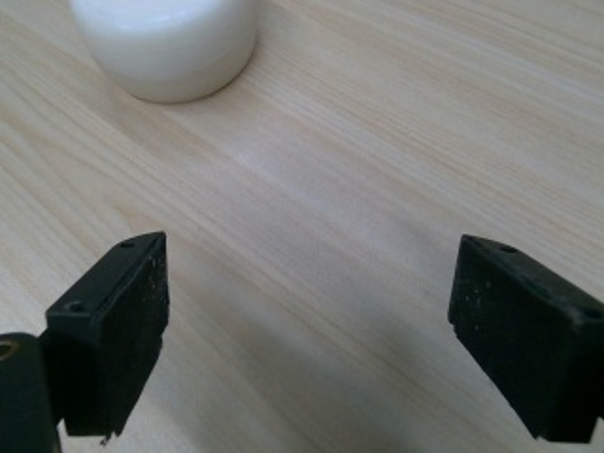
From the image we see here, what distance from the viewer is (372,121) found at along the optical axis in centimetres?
15.5

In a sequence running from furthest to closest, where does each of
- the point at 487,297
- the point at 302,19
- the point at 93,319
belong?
1. the point at 302,19
2. the point at 487,297
3. the point at 93,319

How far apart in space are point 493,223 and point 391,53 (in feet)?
0.257

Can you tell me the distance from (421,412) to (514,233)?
65 millimetres

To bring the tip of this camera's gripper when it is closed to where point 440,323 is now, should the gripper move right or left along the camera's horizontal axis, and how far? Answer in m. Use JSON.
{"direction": "right", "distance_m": 0.042}

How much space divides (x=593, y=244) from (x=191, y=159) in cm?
13.7

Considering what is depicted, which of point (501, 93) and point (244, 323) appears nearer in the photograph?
point (244, 323)

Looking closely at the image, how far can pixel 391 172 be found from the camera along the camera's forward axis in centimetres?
14.7

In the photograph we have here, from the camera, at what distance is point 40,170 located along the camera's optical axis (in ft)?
0.476

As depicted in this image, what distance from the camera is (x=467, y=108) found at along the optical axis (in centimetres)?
15.7

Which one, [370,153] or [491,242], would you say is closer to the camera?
[491,242]

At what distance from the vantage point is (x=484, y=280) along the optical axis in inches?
3.43

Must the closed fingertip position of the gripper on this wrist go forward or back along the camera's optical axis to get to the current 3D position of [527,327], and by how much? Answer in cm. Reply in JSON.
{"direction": "back", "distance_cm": 3.7}

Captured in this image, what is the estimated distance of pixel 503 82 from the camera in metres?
0.162

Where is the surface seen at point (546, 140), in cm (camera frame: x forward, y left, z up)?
(15.3, -8.7, 3.1)

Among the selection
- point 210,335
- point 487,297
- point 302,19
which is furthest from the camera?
point 302,19

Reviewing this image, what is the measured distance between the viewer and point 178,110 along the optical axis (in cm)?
15.6

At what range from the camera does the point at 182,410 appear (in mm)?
117

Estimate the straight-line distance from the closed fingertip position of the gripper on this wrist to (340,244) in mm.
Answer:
27

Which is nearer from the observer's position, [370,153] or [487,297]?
[487,297]

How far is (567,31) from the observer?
17.2 centimetres

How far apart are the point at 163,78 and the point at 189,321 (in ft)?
0.271

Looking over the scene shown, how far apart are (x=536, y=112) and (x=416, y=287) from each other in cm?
8.3

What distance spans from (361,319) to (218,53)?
0.100m

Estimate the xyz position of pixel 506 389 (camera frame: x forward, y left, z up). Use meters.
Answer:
(0.081, -0.039, -0.031)

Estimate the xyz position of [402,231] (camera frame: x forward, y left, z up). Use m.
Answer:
(0.139, -0.033, -0.002)

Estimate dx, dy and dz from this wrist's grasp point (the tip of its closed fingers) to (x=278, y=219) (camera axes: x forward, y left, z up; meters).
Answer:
(0.027, 0.008, 0.009)
